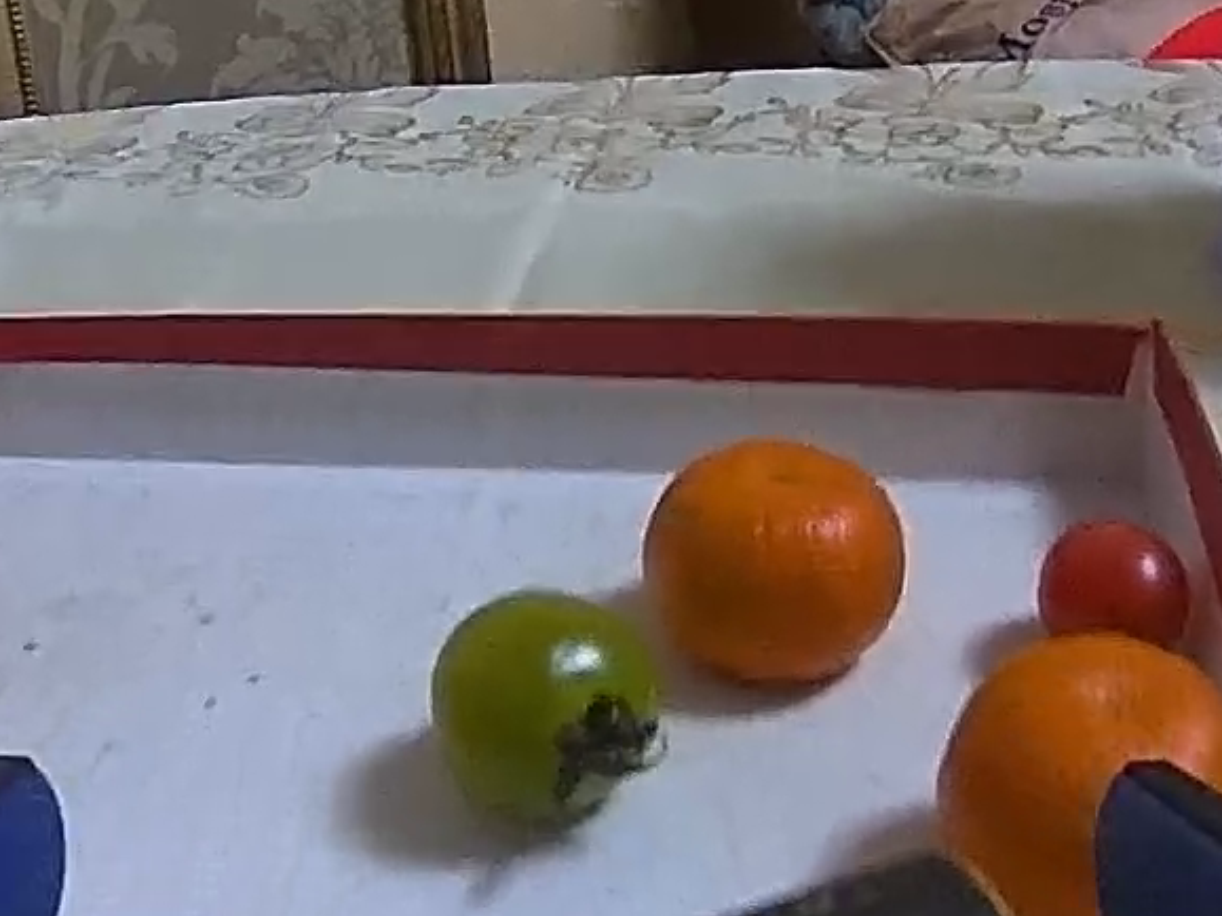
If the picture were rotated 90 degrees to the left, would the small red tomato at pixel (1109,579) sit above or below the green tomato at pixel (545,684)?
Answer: Above
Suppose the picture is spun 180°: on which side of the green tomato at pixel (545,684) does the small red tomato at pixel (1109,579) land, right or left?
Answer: Left
